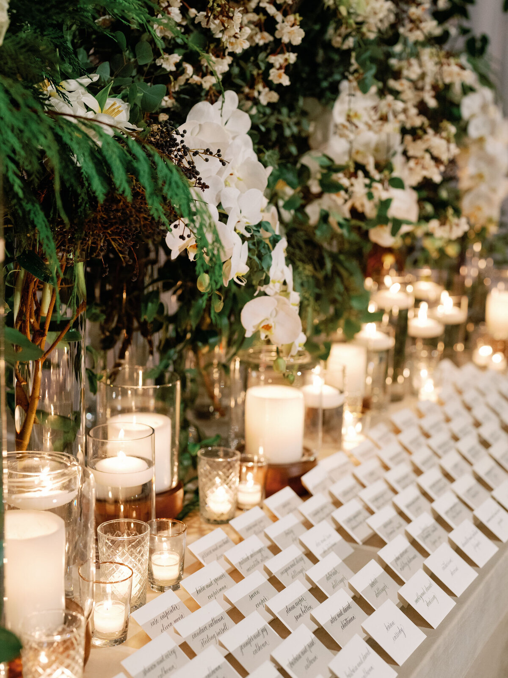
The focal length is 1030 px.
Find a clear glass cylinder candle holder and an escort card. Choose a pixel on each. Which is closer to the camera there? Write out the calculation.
Clear glass cylinder candle holder: pixel (145, 410), depth ≈ 154.4 cm
Escort card: pixel (393, 632), depth ≈ 126.4 cm
Comparison: 126.4 < 154.4
Closer to the camera: escort card
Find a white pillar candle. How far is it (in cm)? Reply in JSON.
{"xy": [32, 563], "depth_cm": 112.5}
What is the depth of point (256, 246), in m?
1.48
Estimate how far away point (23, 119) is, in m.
1.04
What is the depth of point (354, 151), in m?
1.98
